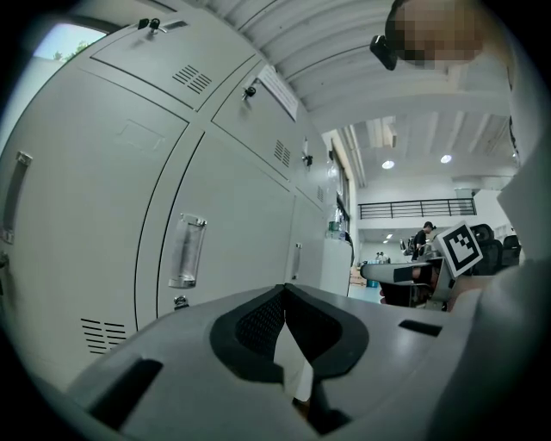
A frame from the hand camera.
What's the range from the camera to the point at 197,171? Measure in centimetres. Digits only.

18.2

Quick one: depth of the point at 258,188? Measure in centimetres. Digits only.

28.5

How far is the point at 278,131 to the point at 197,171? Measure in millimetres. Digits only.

287

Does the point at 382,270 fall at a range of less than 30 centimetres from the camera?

yes

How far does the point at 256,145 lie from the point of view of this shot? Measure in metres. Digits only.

0.282

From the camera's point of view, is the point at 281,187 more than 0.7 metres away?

no

